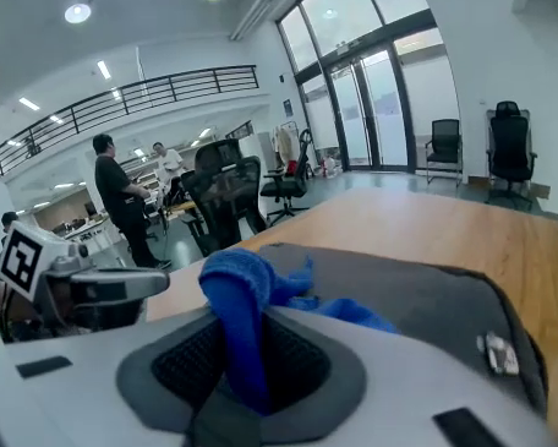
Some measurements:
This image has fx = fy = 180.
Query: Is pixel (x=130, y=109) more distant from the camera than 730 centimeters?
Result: no
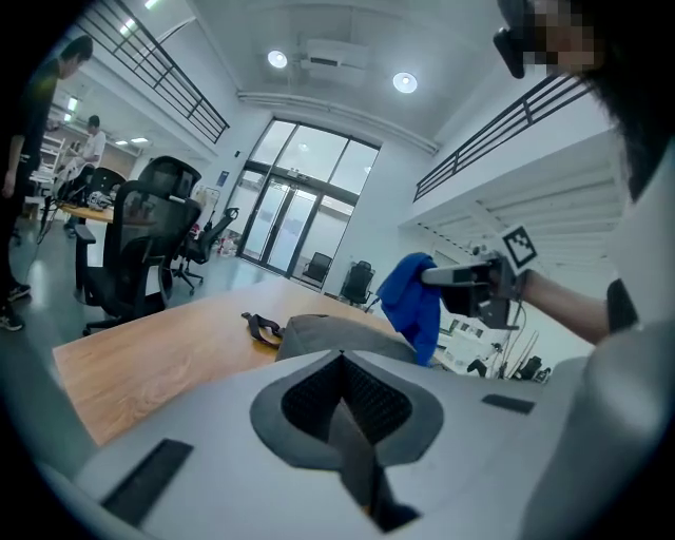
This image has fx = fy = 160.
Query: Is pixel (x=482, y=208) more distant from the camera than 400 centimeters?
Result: no
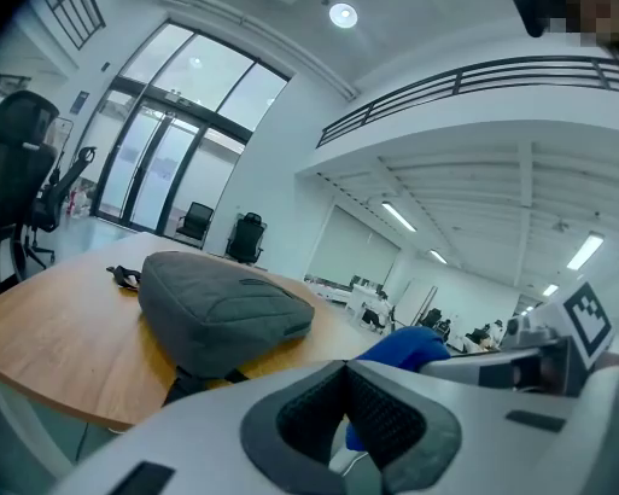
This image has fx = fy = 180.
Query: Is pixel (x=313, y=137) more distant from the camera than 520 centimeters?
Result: no
